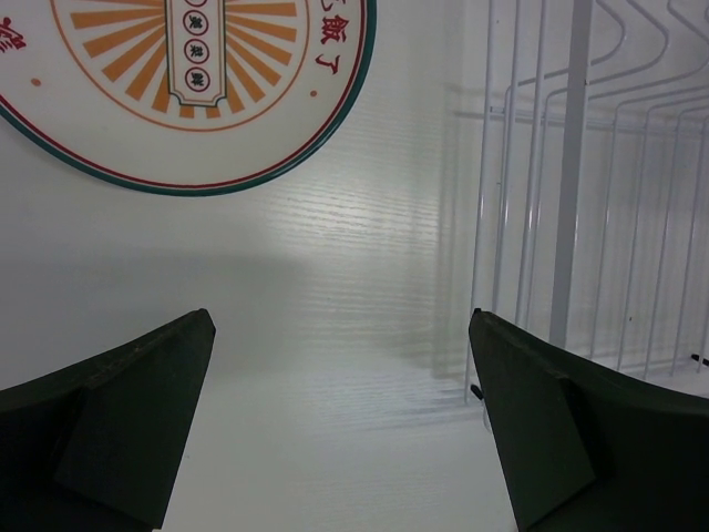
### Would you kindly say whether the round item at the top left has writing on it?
Yes, it does.

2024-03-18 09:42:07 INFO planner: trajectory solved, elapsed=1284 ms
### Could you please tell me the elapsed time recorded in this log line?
1284 ms

### How far must I push the gripper forward so the fingertips line up with the orange sunburst plate located at [199, 89] (cm)?
13.9 centimeters

### Need to know: does aligning with the orange sunburst plate located at [199, 89] require a leftward move of the jaws? Answer yes or no.
Yes

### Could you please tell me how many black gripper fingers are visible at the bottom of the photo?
Two gripper fingers.

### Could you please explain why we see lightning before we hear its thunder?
Light travels much faster than sound, so the flash reaches us first.

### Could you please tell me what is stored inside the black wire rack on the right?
The wire rack is actually white, and it appears to be empty.

